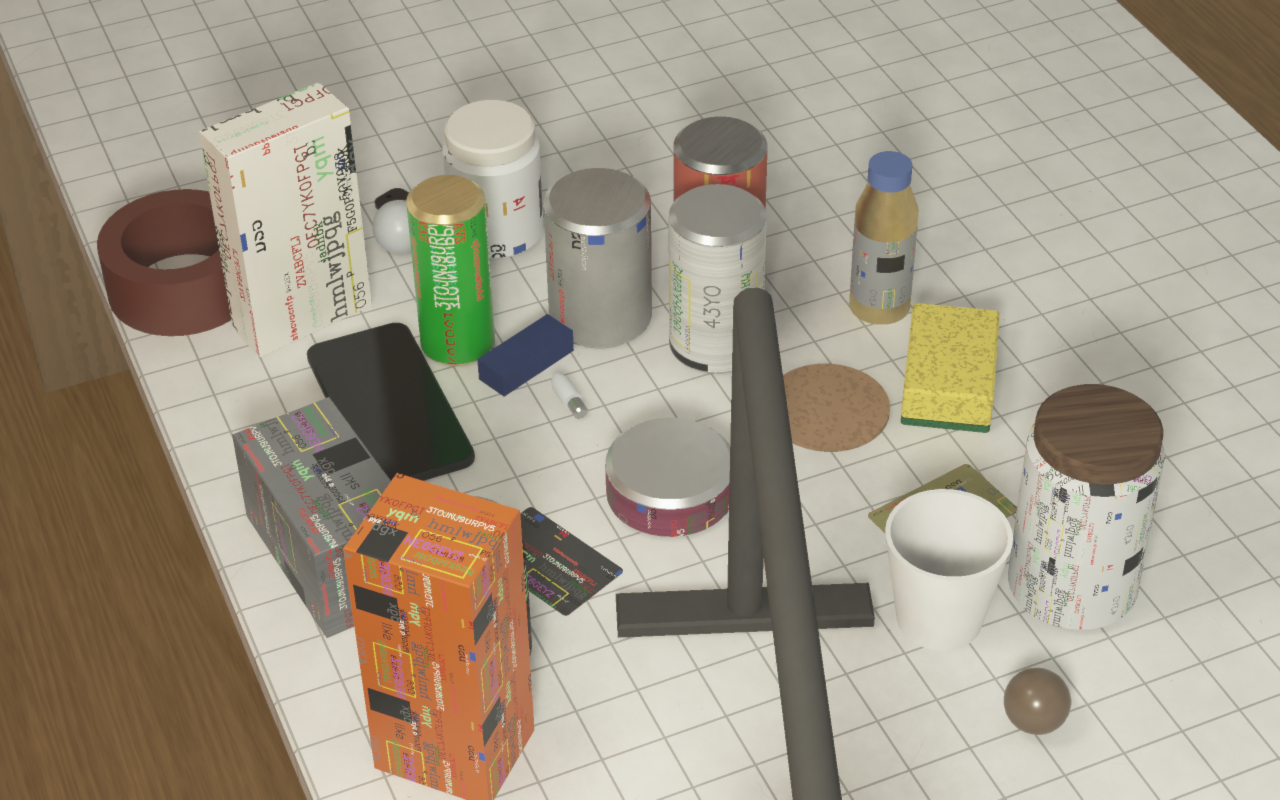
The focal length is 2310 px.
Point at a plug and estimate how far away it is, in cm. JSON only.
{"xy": [569, 395], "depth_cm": 158.0}
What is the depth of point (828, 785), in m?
1.015
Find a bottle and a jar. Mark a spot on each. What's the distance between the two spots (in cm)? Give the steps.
Bottle: pixel (884, 241), depth: about 160.0 cm
Jar: pixel (500, 168), depth: about 165.3 cm
Gap across the image: about 27.5 cm
Depth gap = 165.3 - 160.0 = 5.3 cm
Distance = sqrt(gap across the image^2 + depth gap^2) = sqrt(27.5^2 + 5.3^2) = 28.0 cm
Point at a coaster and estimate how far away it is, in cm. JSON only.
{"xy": [834, 407], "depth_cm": 158.2}
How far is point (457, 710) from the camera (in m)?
1.288
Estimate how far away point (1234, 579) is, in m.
1.466
